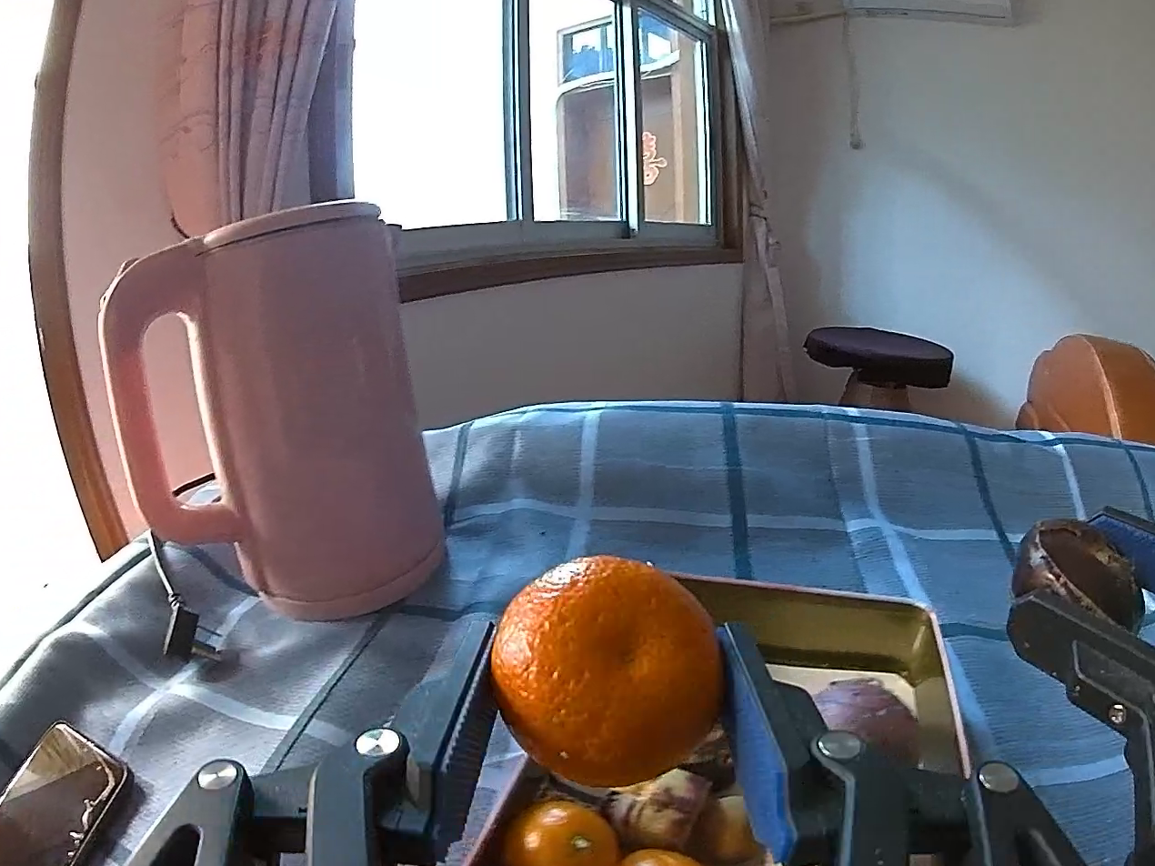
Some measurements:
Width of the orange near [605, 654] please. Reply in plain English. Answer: That'd be about 4.3 cm.
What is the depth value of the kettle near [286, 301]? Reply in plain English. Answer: About 23.3 cm from the camera.
